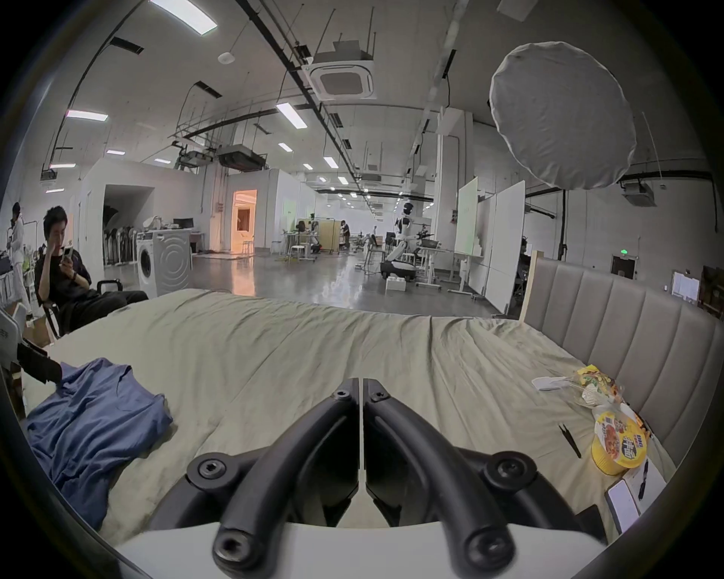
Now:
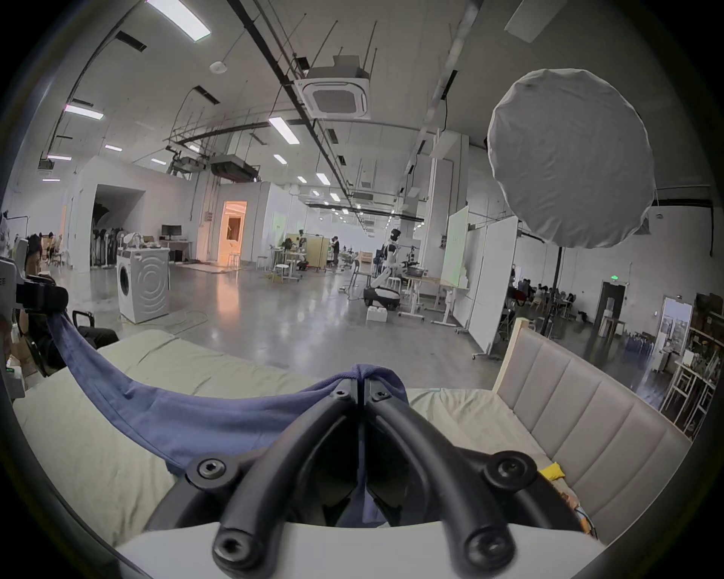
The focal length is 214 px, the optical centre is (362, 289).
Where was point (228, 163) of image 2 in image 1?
[235, 153]
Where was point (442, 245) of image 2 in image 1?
[454, 219]
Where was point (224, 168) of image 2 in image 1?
[232, 158]
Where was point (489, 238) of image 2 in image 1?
[499, 206]
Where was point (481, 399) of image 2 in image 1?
[511, 324]
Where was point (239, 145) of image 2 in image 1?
[245, 135]
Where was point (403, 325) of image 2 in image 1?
[421, 293]
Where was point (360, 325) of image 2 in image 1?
[380, 294]
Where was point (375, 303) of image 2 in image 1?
[392, 275]
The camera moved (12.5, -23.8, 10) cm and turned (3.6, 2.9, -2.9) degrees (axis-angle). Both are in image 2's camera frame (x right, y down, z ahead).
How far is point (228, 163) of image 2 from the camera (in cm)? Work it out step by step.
Same point in image 1: (235, 153)
Lens distortion: too large to triangulate
Estimated depth ≈ 486.7 cm
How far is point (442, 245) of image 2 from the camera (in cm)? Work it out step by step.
Same point in image 1: (454, 219)
Lens distortion: too large to triangulate
Estimated depth ≈ 545.2 cm
